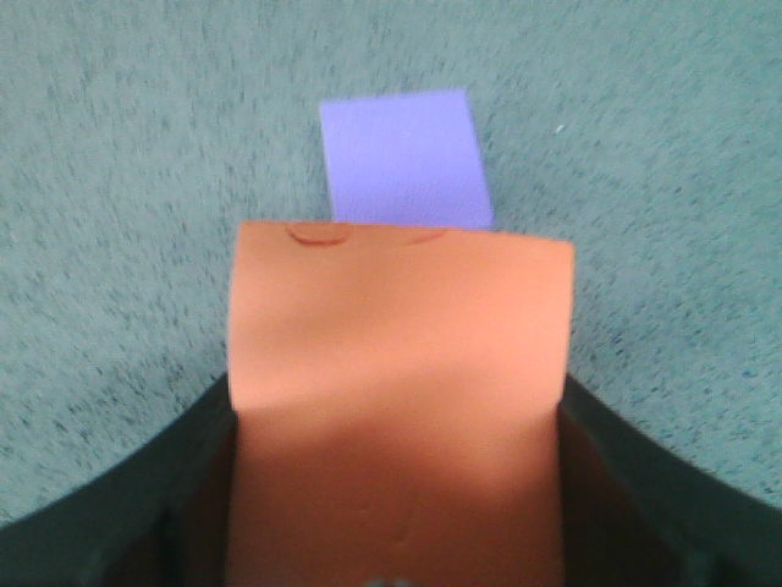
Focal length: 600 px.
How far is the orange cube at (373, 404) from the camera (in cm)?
9.8
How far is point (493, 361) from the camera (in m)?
0.10
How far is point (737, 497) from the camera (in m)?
0.07
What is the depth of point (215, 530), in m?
0.09
